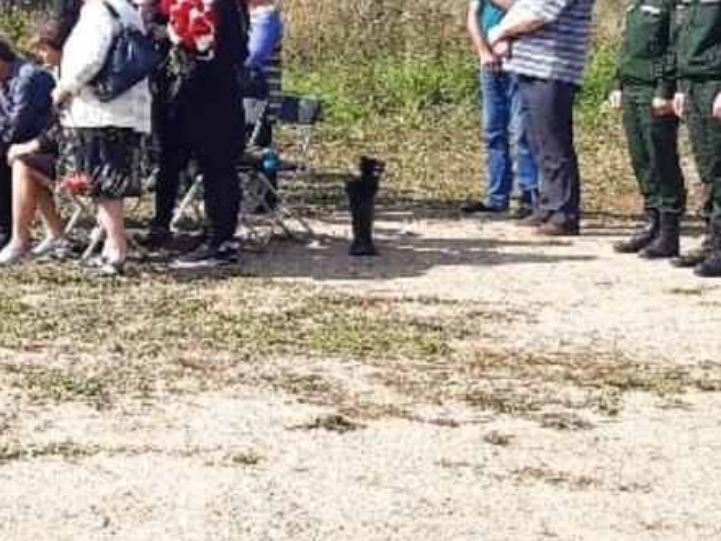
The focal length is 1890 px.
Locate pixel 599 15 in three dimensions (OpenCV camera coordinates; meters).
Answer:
(2.95, -3.15, 23.39)

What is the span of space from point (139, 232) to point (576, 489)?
212 inches

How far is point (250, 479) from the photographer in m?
6.25

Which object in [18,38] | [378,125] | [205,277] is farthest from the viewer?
[18,38]

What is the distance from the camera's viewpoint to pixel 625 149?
16082 mm

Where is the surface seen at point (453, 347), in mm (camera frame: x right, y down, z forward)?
(410, 337, 8457)

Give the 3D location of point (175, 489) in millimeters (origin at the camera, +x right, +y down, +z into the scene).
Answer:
(-595, 702, 6110)

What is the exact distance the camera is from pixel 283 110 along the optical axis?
11.1 metres

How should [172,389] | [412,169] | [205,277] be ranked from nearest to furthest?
[172,389]
[205,277]
[412,169]

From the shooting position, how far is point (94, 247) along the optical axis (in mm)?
10184

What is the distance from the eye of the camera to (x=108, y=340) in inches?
328

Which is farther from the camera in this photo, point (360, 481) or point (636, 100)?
point (636, 100)

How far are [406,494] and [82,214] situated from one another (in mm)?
5389

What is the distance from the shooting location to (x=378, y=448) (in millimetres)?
6678

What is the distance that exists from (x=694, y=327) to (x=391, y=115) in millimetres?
9338

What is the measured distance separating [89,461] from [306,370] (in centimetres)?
169

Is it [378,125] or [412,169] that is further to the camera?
[378,125]

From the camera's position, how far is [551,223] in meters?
11.7

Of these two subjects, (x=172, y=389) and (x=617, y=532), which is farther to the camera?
(x=172, y=389)

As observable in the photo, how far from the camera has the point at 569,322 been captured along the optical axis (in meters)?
9.07

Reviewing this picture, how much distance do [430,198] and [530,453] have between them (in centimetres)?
675

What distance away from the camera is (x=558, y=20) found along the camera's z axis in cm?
1132

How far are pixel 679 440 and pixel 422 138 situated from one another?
392 inches
